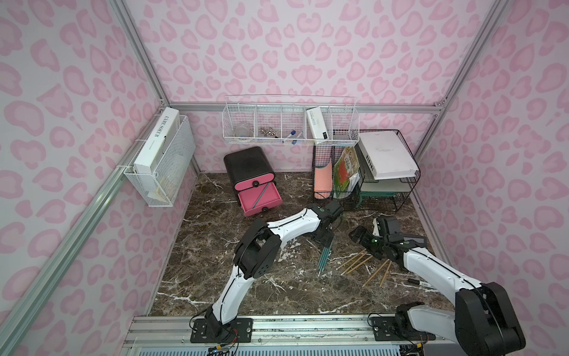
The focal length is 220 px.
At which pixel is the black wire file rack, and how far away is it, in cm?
(338, 176), 111.0 cm
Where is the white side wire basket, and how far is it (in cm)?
(161, 188), 73.8 cm
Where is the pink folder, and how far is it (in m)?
(323, 178), 1.150 m
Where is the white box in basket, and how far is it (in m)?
(318, 126), 0.935 m
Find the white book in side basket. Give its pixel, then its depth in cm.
(154, 149), 69.4 cm
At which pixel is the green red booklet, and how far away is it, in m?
(347, 169), 1.034 m
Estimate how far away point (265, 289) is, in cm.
84.0
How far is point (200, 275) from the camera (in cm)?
87.7
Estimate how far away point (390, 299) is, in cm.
81.5
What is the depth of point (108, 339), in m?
0.675
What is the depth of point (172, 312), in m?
0.794
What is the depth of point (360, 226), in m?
0.823
